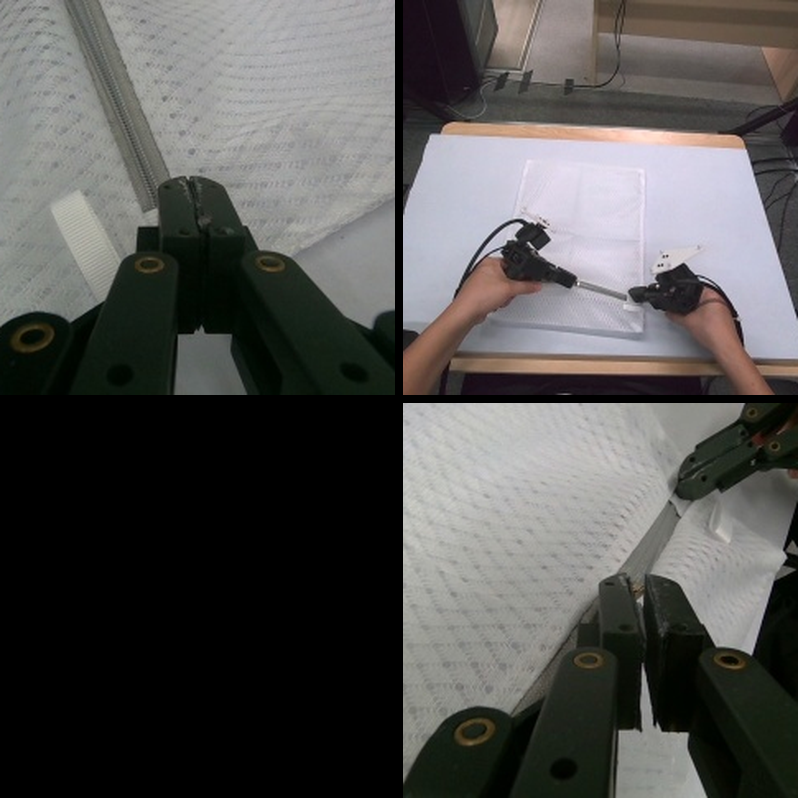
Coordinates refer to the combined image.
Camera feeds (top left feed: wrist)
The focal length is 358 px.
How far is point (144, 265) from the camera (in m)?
0.071
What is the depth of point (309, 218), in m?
0.106
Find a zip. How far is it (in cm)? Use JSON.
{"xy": [119, 107], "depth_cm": 13.2}
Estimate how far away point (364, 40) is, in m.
0.126
